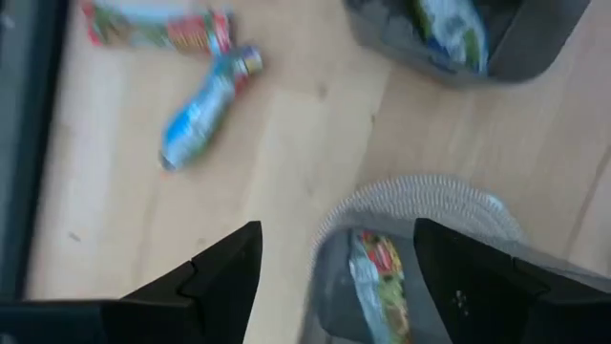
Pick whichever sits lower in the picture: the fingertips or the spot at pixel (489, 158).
The fingertips

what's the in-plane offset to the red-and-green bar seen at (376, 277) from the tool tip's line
Right 4.7 centimetres / down 11.4 centimetres

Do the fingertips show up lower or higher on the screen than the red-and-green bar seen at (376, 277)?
Higher

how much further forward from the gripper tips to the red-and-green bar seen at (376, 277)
11.8 centimetres

